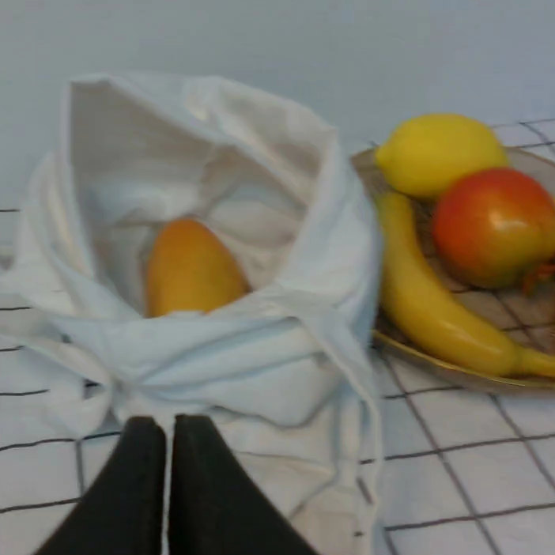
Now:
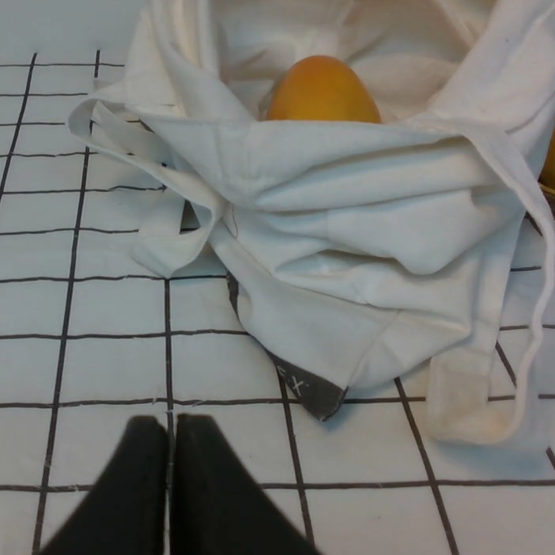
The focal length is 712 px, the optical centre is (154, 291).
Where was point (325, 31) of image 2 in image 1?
[186, 185]
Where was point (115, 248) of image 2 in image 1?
[28, 413]
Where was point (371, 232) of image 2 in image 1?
[240, 396]
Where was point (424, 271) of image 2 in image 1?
[290, 423]
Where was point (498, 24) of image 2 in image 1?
[321, 217]
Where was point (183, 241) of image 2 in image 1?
[87, 407]
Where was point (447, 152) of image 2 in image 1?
[292, 329]
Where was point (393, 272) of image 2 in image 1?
[265, 424]
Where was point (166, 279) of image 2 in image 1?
[77, 441]
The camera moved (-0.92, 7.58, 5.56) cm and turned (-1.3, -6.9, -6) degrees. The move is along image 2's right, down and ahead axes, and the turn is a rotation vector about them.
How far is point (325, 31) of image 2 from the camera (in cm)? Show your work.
In image 1: (186, 185)
Lens distortion: small
Corrected for the turn = (186, 185) rotated by (1.3, 6.9, 6) degrees = (285, 175)
Parallax in y = 175 - 31 = 144 px
Pixels from centre = 175 - 291 = -116 px
Depth = (focal length * move down - pixels from centre * move ahead) / parallax = (712 * 7.58 - (-116) * 5.56) / 144 = (5396.96 - (-644.96)) / 144 = 6041.92 / 144 = 42.0 cm
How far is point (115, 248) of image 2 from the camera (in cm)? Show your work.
In image 1: (28, 413)
Lens distortion: small
Corrected for the turn = (28, 413) rotated by (1.3, 6.9, 6) degrees = (104, 386)
Parallax in y = 386 - 248 = 138 px
Pixels from centre = 386 - 291 = 95 px
Depth = (focal length * move down - pixels from centre * move ahead) / parallax = (712 * 7.58 - 95 * 5.56) / 138 = (5396.96 - 528.2) / 138 = 4868.76 / 138 = 35.3 cm
